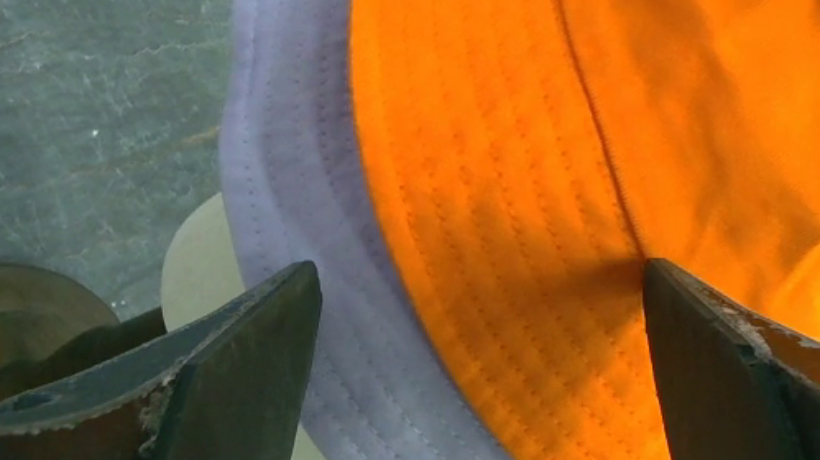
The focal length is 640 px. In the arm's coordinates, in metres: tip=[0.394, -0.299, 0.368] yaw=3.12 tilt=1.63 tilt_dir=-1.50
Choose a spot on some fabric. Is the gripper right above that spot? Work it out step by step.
Fabric: at (385, 413)
Spot straight below the gripper: (477, 273)
Error right in the picture ≈ 0.011 m (as if seen from straight overhead; perspective puts the point's pixel left of the landing spot)
Error up in the picture ≈ -0.021 m
Picture right, in the arm's axes = (cos(yaw), sin(yaw)) = (cos(3.12), sin(3.12)) = (-1.000, 0.022)
Picture up, in the arm's axes = (-sin(yaw), cos(yaw)) = (-0.022, -1.000)
Move = error right * picture right + error up * picture up = 0.011 * (-1.000, 0.022) + (-0.021) * (-0.022, -1.000) = (-0.011, 0.021) m
Target = tip + move = (0.394, -0.299) + (-0.011, 0.021) = (0.383, -0.278) m
Length of the move = sqrt((-0.011)^2 + 0.021^2) = 0.024 m
Lined up (within 0.02 m)? 0.024 >= 0.02, so no
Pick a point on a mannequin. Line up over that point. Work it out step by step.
Mannequin: at (202, 281)
Spot straight below the gripper: (477, 273)
Error right in the picture ≈ 0.006 m (as if seen from straight overhead; perspective puts the point's pixel left of the landing spot)
Error up in the picture ≈ 0.052 m
Picture right, in the arm's axes = (cos(yaw), sin(yaw)) = (cos(3.12), sin(3.12)) = (-1.000, 0.022)
Picture up, in the arm's axes = (-sin(yaw), cos(yaw)) = (-0.022, -1.000)
Move = error right * picture right + error up * picture up = 0.006 * (-1.000, 0.022) + 0.052 * (-0.022, -1.000) = (-0.007, -0.052) m
Target = tip + move = (0.394, -0.299) + (-0.007, -0.052) = (0.387, -0.351) m
Length of the move = sqrt((-0.007)^2 + (-0.052)^2) = 0.052 m
Lined up before moving (within 0.02 m)? 0.052 >= 0.02, so no
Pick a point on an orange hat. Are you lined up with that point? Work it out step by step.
Orange hat: at (717, 64)
Spot straight below the gripper: (477, 273)
Error right in the picture ≈ -0.007 m (as if seen from straight overhead; perspective puts the point's pixel right of the landing spot)
Error up in the picture ≈ 0.023 m
Picture right, in the arm's axes = (cos(yaw), sin(yaw)) = (cos(3.12), sin(3.12)) = (-1.000, 0.022)
Picture up, in the arm's axes = (-sin(yaw), cos(yaw)) = (-0.022, -1.000)
Move = error right * picture right + error up * picture up = -0.007 * (-1.000, 0.022) + 0.023 * (-0.022, -1.000) = (0.006, -0.023) m
Target = tip + move = (0.394, -0.299) + (0.006, -0.023) = (0.400, -0.322) m
Length of the move = sqrt(0.006^2 + (-0.023)^2) = 0.024 m
Lined up (within 0.02 m)? 0.024 >= 0.02, so no
